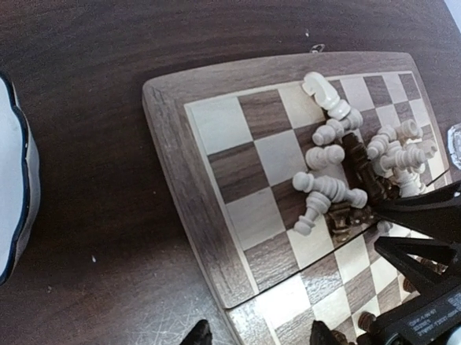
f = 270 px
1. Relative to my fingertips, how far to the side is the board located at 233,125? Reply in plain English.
Taken left-right from the claw, the board located at 233,125 is located 1.8 cm to the left.
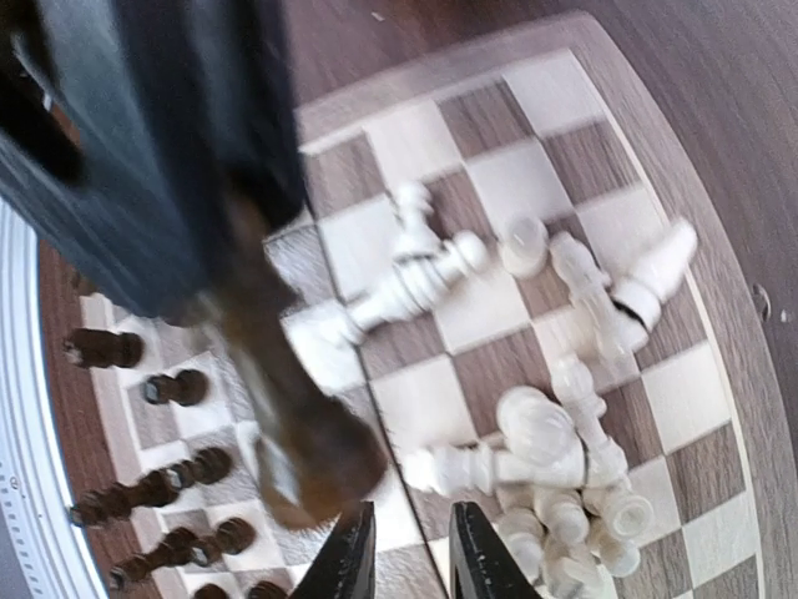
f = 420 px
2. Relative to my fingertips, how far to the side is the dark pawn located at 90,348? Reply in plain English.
Taken left-right from the claw, the dark pawn located at 90,348 is located 12.8 cm to the left.
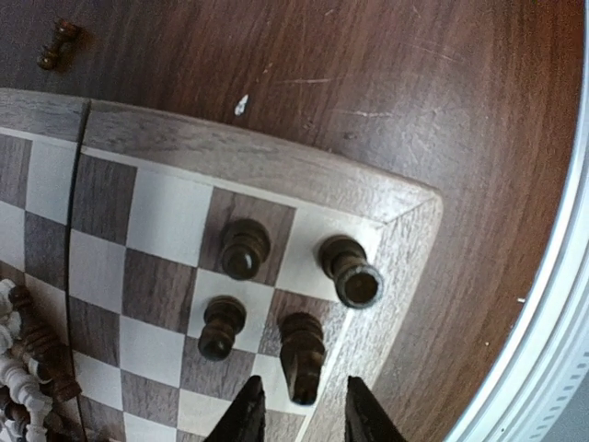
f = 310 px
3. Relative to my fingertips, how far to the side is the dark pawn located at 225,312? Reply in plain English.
Taken left-right from the claw, the dark pawn located at 225,312 is located 2.8 cm to the left.
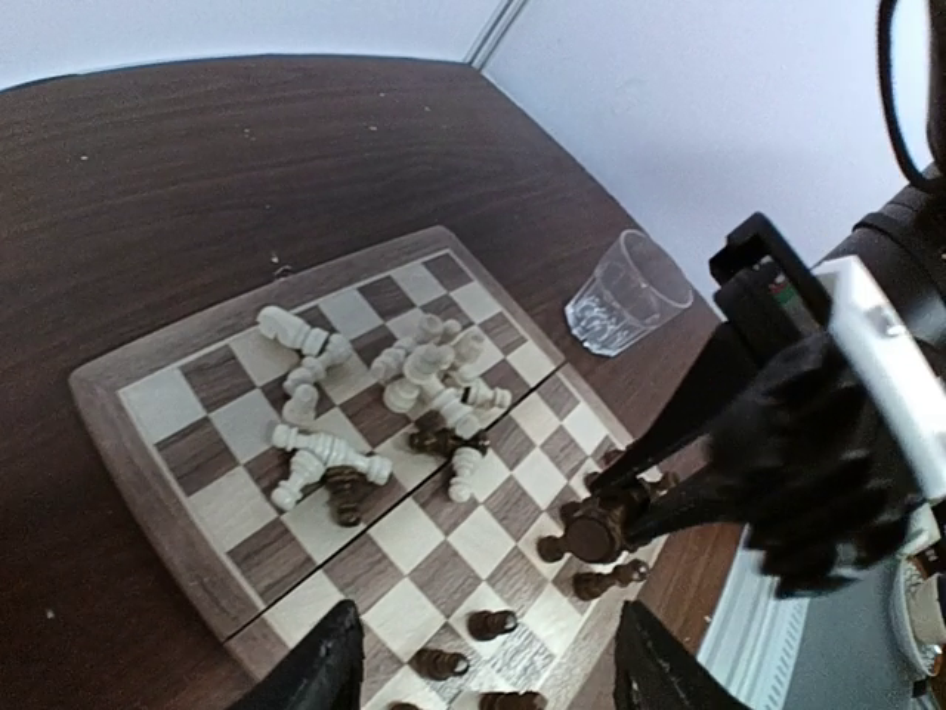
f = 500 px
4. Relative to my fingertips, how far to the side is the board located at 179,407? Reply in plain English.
Taken left-right from the claw, the board located at 179,407 is located 14.7 cm to the left.
